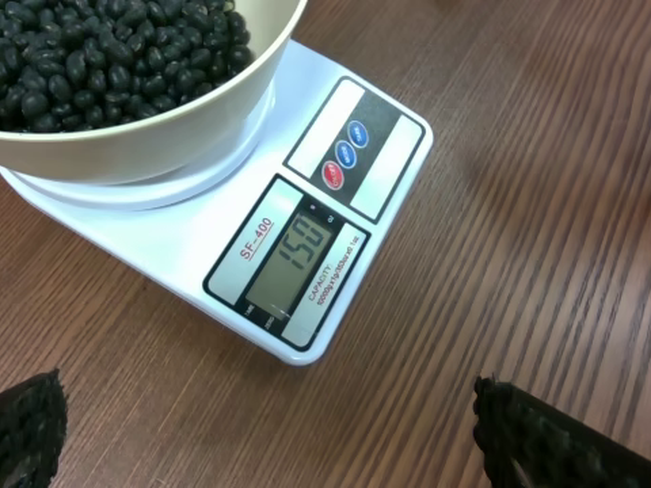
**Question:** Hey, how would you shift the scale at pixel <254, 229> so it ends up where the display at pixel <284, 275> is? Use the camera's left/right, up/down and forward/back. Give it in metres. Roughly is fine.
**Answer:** right by 0.01, down by 0.02, back by 0.00

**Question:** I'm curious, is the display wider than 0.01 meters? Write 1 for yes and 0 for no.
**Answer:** 1

